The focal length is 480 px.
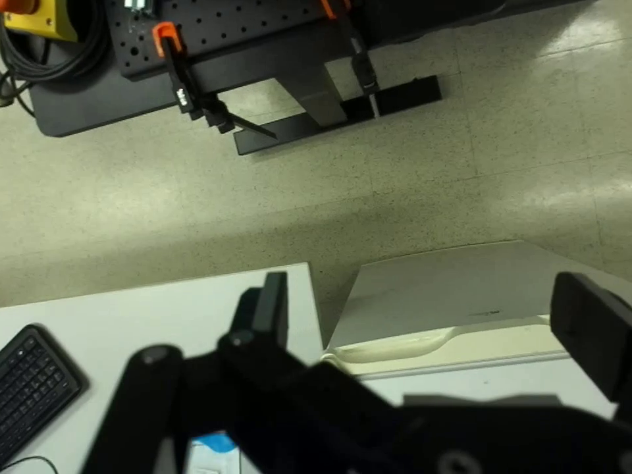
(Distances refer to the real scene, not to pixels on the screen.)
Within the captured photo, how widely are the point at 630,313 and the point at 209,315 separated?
0.796m

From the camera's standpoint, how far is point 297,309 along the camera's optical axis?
0.737 metres

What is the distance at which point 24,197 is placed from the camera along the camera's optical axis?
1767 millimetres

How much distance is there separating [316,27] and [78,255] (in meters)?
1.453

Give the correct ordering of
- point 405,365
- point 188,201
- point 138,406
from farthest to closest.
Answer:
point 188,201
point 405,365
point 138,406

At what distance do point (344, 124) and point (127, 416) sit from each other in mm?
1412

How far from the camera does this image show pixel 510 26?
1402 millimetres

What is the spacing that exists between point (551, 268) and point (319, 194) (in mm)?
833

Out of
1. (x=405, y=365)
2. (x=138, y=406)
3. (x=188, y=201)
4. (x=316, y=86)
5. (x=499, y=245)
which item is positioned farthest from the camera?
(x=188, y=201)

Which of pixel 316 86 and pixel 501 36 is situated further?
pixel 501 36

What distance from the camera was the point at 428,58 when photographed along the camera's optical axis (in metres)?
1.453

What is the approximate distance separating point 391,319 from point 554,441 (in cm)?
67.2

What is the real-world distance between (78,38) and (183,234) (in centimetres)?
105.6

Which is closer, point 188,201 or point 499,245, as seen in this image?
point 499,245

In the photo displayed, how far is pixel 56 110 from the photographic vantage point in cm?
68.2

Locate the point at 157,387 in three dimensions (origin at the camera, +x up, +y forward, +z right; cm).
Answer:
(-3.0, 9.8, -3.2)

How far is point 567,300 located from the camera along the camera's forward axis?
0.491 ft

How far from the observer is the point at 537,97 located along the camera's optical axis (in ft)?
4.597

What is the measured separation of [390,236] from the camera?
4.969 feet

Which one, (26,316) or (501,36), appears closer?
(26,316)

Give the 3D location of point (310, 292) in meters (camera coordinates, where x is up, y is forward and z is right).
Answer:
(-0.085, 0.736, -0.008)

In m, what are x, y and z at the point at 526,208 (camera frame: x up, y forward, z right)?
(0.086, 1.428, 0.630)

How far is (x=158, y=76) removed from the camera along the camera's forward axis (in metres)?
0.648
